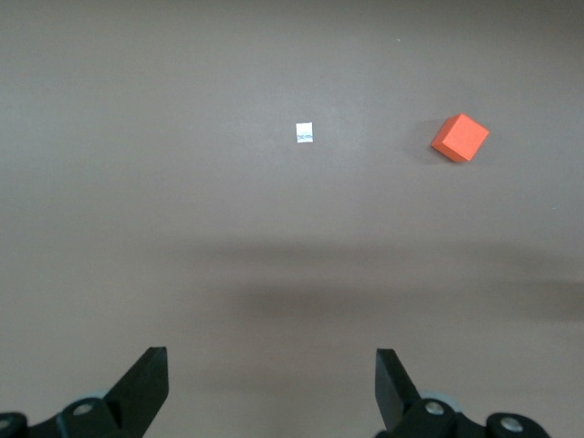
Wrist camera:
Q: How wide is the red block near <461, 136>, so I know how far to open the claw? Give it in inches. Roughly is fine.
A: 2 inches, roughly.
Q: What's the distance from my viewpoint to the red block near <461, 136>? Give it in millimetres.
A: Approximately 498 millimetres.
